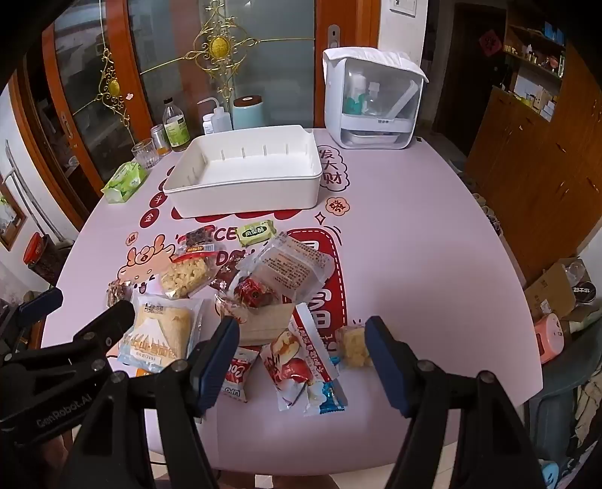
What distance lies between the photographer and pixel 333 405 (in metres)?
0.24

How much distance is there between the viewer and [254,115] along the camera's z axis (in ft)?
1.88

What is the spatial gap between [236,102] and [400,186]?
0.52 meters

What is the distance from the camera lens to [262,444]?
0.726 ft

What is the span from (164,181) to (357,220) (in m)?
0.53

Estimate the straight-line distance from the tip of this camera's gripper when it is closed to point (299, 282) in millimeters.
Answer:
185

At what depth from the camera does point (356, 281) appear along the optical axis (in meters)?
0.36

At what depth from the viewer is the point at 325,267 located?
13.69 inches

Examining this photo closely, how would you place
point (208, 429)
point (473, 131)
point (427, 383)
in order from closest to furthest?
point (427, 383) → point (208, 429) → point (473, 131)

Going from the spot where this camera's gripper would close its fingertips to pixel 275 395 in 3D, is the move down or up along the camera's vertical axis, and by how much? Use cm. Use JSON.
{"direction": "down", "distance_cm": 14.2}

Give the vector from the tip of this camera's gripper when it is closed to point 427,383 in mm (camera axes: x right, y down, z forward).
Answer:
(45, 9, -64)

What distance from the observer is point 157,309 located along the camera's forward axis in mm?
300

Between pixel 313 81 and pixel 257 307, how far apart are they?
713mm

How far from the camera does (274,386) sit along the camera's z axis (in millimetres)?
270

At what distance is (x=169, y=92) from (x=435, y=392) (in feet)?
3.07

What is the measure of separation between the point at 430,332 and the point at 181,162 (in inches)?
23.82

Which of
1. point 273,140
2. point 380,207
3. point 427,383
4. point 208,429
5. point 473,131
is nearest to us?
point 427,383

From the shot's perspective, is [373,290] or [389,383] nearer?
[389,383]

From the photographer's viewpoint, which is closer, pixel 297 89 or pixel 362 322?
pixel 362 322

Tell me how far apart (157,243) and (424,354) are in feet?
1.74

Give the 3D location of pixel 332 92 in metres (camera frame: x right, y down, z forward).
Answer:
(0.081, -0.442, 0.492)

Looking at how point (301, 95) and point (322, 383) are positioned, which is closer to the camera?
point (322, 383)

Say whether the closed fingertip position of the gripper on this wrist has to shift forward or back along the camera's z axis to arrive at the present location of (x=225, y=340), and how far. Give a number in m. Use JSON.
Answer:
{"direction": "back", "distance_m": 0.036}

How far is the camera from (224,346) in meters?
0.09

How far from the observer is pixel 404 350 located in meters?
0.09

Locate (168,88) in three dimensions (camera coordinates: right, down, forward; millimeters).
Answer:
(-458, -586, 528)

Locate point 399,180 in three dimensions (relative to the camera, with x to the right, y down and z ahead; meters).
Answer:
(0.247, -0.199, 0.523)
